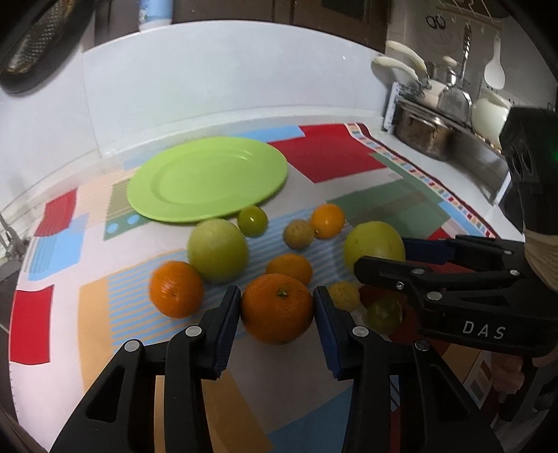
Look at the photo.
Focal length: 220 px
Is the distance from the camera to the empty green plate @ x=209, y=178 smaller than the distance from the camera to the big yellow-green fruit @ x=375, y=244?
No
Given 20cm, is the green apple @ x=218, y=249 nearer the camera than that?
Yes
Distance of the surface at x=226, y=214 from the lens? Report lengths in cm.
20cm from the camera.
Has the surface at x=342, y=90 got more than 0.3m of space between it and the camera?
Yes
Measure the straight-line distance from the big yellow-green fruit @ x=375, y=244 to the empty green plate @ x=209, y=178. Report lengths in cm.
About 22cm, straight-line.
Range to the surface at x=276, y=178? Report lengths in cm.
Approximately 25cm.
